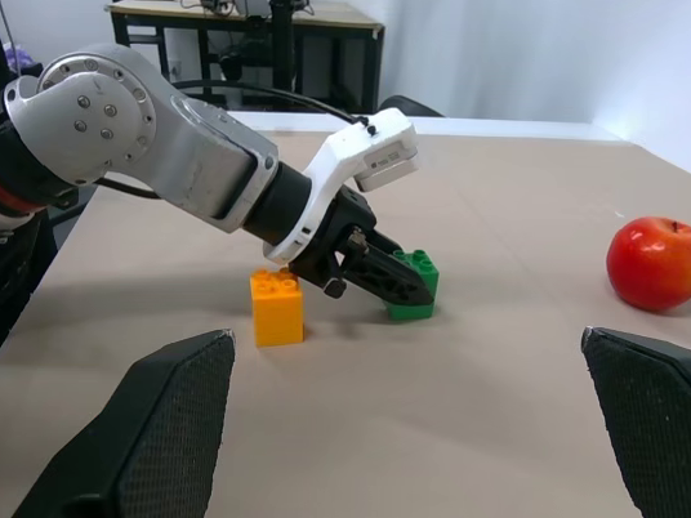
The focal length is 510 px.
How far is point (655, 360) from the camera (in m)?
0.08
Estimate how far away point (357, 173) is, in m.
0.30
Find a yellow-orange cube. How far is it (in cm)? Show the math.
Position in the image: (277, 307)
Opposite edges: (275, 271), (281, 344)
Size in pixels = sqrt((281 - 275)^2 + (344 - 271)^2) = 73 px
Physical size ≈ 4.8 cm
Depth = focal length * physical size / size in pixels = 510 * 4.8 / 73 = 33.5 cm
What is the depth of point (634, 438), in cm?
8.4
